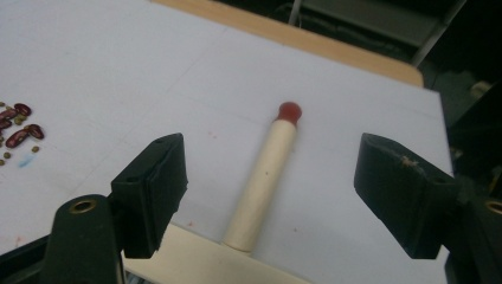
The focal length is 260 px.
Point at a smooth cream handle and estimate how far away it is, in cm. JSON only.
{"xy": [243, 231], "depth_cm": 17.6}
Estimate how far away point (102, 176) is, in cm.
18.7
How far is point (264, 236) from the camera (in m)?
0.178
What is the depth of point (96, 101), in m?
0.232
